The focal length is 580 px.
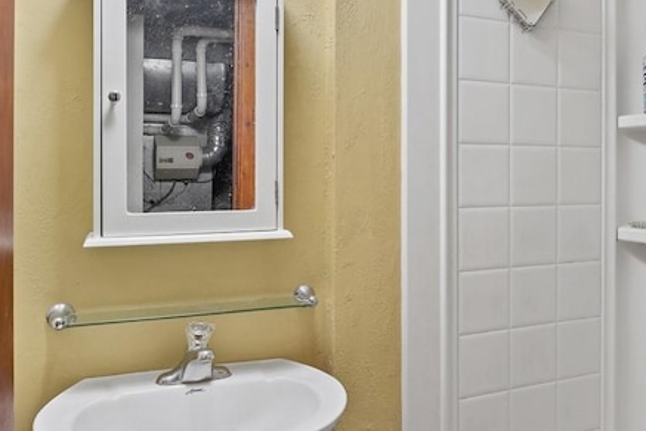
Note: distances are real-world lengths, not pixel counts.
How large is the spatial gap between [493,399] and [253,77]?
107 cm

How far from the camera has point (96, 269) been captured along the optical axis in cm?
134

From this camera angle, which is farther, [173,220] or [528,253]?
[528,253]

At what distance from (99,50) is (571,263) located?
1.37 m

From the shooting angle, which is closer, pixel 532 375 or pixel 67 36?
pixel 67 36

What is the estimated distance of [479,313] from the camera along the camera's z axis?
156 cm

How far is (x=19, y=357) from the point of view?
130 centimetres

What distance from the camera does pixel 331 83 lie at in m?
1.43

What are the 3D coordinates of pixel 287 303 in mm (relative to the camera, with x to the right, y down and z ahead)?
(-82, 207, 1396)

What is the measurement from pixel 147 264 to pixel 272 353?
0.38 meters

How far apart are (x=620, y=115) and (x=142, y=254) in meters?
1.43

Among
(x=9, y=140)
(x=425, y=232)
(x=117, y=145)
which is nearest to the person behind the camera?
(x=9, y=140)

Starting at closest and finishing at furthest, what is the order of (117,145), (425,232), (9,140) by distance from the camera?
(9,140), (117,145), (425,232)

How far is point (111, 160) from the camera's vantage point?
4.12ft

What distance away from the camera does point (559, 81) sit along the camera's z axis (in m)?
1.62

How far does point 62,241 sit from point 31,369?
280mm

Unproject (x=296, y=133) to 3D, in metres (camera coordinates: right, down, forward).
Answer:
(-0.07, -0.21, 1.44)

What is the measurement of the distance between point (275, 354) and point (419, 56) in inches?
33.0

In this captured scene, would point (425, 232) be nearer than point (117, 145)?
No

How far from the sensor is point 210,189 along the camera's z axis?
1.34m

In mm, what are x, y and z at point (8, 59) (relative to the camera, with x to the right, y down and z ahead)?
(-318, -159, 598)

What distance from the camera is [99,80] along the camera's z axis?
1.24m

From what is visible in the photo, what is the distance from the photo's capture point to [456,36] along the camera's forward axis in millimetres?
1489
